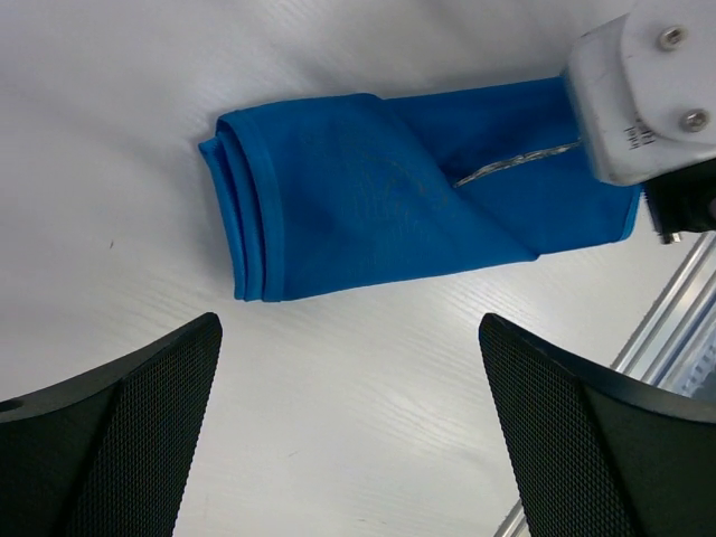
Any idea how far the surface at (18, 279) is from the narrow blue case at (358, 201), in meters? Approximately 0.143 meters.
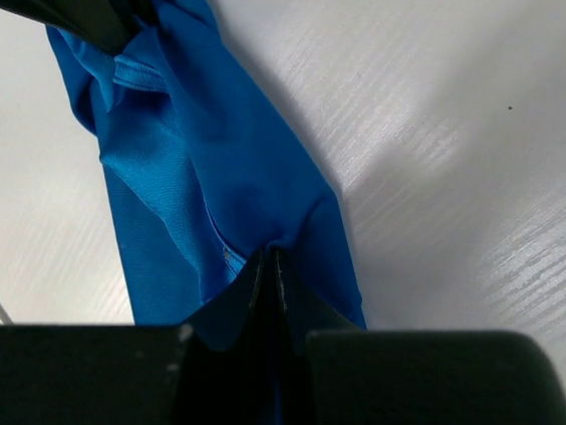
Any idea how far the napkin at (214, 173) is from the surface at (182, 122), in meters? Approximately 0.021 meters.
